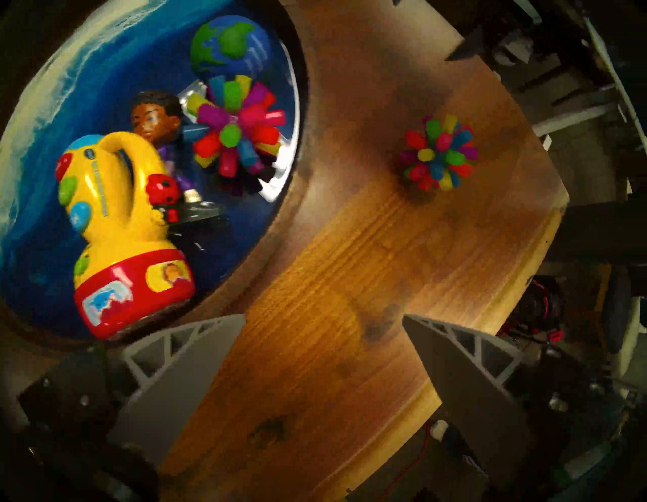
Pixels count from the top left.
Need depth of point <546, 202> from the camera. Somewhere near 32.2 centimeters.
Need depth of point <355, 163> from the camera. Somewhere near 24.9 centimeters.
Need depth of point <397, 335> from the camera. Somewhere near 26.4 centimeters.
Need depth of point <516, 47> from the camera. Somewhere near 99.5 centimeters.
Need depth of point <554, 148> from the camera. Somewhere near 135.4 centimeters.
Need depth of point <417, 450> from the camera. Somewhere near 116.4 centimeters.
